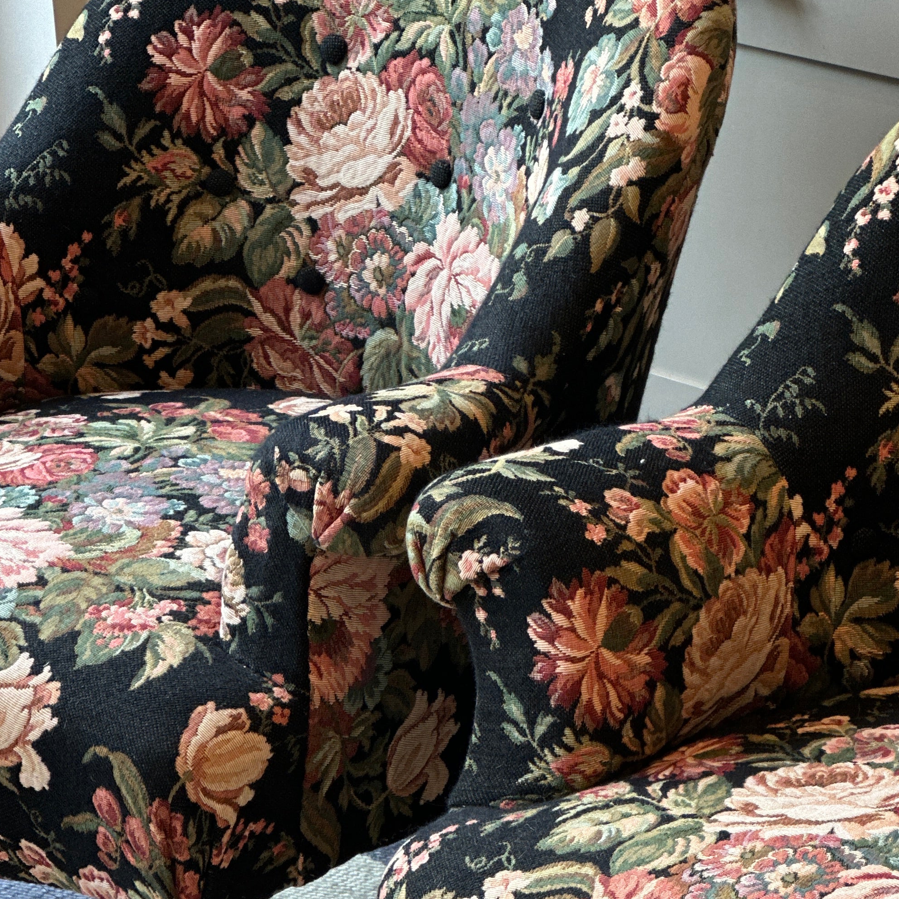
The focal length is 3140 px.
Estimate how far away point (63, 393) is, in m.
2.655
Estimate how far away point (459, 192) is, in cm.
249.5
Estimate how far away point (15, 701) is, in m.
2.188
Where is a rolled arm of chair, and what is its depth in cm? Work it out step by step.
Position in the image: (619, 595)
Opposite edges: (477, 672), (794, 500)
Size in the image = √((794 − 477)² + (672 − 500)²) = 361 px
True size ≈ 23.7 cm
Distance = focal length × true size ÷ size in the image = 3140 × 23.7 ÷ 361 = 206.1 cm
